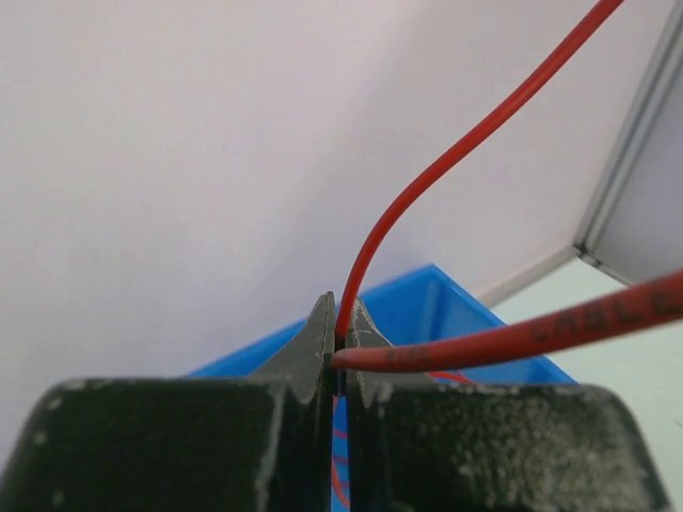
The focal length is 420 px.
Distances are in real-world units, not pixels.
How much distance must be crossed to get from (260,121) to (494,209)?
346 mm

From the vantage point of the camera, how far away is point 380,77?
32.7cm

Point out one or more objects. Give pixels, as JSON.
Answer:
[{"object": "red cable", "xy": [397, 213]}]

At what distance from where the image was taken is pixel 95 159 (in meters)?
0.245

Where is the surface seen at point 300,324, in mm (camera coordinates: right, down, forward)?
(-45, 67, 423)

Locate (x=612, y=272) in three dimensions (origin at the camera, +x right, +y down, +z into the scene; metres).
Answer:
(0.447, 0.022, 0.691)

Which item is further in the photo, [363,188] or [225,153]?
[363,188]

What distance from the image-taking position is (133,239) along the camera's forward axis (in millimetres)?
284

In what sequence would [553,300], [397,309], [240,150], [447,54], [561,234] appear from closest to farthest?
1. [240,150]
2. [447,54]
3. [397,309]
4. [553,300]
5. [561,234]

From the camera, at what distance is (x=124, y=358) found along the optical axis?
33.1 centimetres

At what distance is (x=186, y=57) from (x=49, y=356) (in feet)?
0.747

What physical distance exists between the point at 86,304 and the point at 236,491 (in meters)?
0.312

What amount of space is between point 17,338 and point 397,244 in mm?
335

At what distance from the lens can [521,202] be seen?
0.556 metres

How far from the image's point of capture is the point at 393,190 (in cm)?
40.3

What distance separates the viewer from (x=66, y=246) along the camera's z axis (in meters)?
0.262

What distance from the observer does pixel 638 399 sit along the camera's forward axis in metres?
0.481

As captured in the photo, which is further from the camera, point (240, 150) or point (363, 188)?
point (363, 188)
